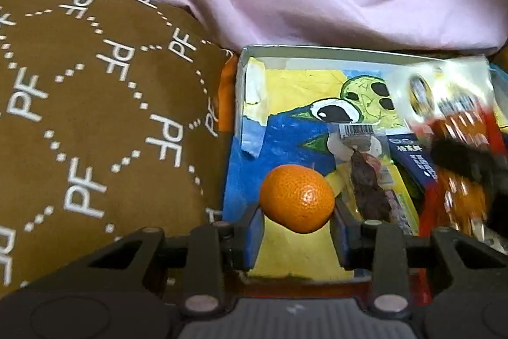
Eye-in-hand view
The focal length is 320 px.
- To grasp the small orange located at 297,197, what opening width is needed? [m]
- Roughly 0.033 m.
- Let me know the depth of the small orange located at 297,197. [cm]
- Its depth is about 13.4 cm.
